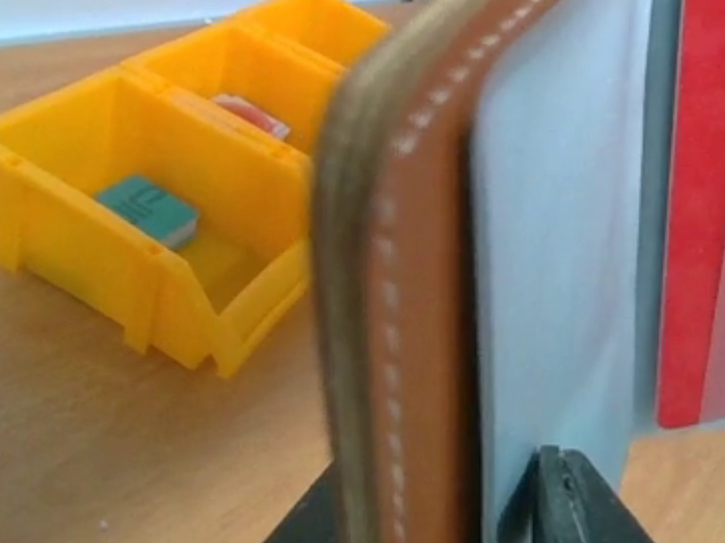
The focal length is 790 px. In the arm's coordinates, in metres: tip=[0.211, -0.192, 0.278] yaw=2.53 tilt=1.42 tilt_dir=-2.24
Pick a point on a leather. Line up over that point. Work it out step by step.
Leather: pixel (383, 149)
Where the gripper would land: (459, 492)
Offset right in the image ≈ -0.023 m
Offset up in the image ≈ -0.011 m, after correcting for the viewing angle (in raw pixels, the point is above the landing spot)
Image right, in the arm's axes = (cos(yaw), sin(yaw)) = (cos(2.53), sin(2.53)) = (-0.819, 0.574)
Image up, in the arm's axes = (-sin(yaw), cos(yaw)) = (-0.574, -0.819)
Move = offset right × image right + offset up × image up = -0.023 × (-0.819, 0.574) + (-0.011) × (-0.574, -0.819) = (0.025, -0.004) m
Target = tip + move = (0.211, -0.192) + (0.025, -0.004) = (0.236, -0.196) m
Length of the move = √(0.025² + (-0.004)²) = 0.025 m
Lined up to begin with (within 0.02 m)? 0.025 ≥ 0.02, so no
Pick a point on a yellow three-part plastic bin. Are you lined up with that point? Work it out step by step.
Yellow three-part plastic bin: pixel (201, 301)
Where the gripper would land: (459, 492)
Offset right in the image ≈ -0.065 m
Offset up in the image ≈ 0.233 m
Image right, in the arm's axes = (cos(yaw), sin(yaw)) = (cos(2.53), sin(2.53)) = (-0.819, 0.574)
Image up, in the arm's axes = (-sin(yaw), cos(yaw)) = (-0.574, -0.819)
Move = offset right × image right + offset up × image up = -0.065 × (-0.819, 0.574) + 0.233 × (-0.574, -0.819) = (-0.081, -0.228) m
Target = tip + move = (0.211, -0.192) + (-0.081, -0.228) = (0.130, -0.420) m
Length of the move = √((-0.081)² + (-0.228)²) = 0.242 m
Lined up (within 0.02 m)? 0.242 ≥ 0.02, so no
